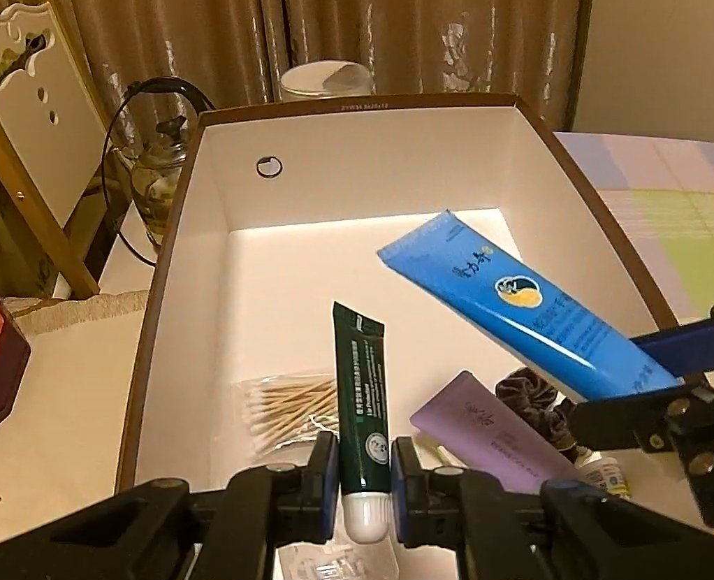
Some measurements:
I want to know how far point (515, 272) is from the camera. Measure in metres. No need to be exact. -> Approx. 0.19 m.
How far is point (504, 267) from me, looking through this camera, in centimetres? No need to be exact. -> Approx. 19 cm.
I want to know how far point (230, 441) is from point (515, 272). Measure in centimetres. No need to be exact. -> Approx. 21 cm.
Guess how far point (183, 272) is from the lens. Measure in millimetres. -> Approx. 286 mm.
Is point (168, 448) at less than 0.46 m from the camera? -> Yep.
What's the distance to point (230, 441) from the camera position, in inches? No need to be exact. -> Approx. 12 in.
